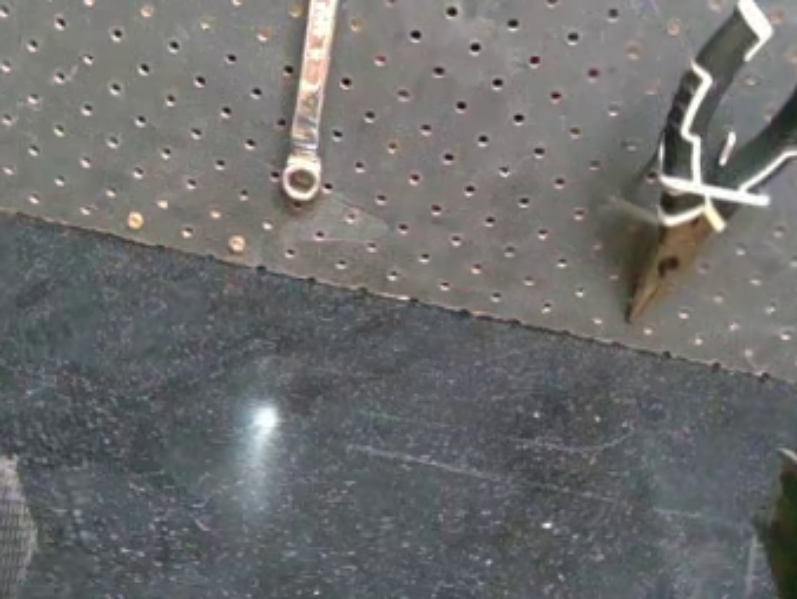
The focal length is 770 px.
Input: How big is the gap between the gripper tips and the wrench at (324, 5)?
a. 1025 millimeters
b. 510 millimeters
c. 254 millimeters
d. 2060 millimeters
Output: c.
